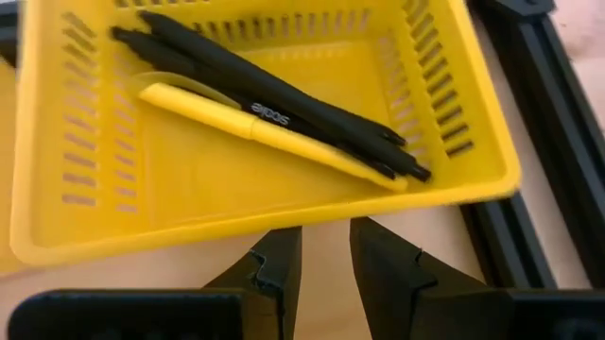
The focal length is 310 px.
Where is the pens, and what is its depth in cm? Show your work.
Location: (274, 99)
Edge pixels: (141, 17), (430, 173)
Span in the image = sqrt((430 - 141)**2 + (173 - 17)**2) = 328 px
Real span ~ 14.3 cm
Distance from the camera = focal length * real span / span in the image = 310 * 14.3 / 328 = 13.5 cm
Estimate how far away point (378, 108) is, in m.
0.163
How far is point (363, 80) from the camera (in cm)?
16.6
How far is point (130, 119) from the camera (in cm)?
14.1
